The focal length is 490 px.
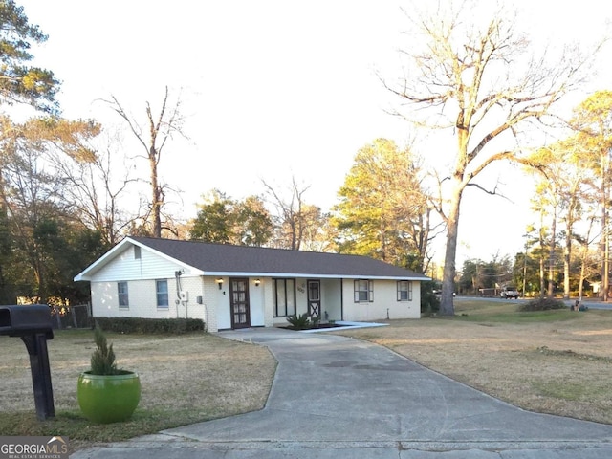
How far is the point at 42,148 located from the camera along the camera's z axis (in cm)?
2989

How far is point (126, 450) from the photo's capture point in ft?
15.4

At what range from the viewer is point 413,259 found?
38.1 m

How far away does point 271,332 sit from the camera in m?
18.3

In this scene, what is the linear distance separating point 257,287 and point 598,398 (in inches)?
594

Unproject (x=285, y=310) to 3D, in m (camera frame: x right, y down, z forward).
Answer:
(-0.96, 3.78, 22.84)

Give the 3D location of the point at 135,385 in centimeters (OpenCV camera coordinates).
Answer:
(-194, 177, 554)

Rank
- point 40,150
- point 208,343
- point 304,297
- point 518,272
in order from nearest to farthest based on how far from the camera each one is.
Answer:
1. point 208,343
2. point 304,297
3. point 40,150
4. point 518,272

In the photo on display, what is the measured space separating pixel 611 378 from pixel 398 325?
13531mm

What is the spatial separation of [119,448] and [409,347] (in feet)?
31.3

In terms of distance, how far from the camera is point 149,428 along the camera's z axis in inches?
210

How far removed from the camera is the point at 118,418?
540 cm

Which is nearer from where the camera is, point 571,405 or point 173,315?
point 571,405

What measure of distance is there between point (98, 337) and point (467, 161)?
2773cm

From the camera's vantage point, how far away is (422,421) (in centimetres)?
585

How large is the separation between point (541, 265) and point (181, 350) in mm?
43581

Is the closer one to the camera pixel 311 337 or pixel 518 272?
pixel 311 337

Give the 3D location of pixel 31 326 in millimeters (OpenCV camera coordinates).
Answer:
(-3049, 1076, 5418)

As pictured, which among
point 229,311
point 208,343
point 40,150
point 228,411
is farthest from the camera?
point 40,150

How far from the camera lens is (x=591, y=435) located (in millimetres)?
5203

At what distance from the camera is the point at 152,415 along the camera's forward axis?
19.4 ft

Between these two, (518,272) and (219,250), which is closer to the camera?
(219,250)

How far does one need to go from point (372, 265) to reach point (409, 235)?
18.0 m
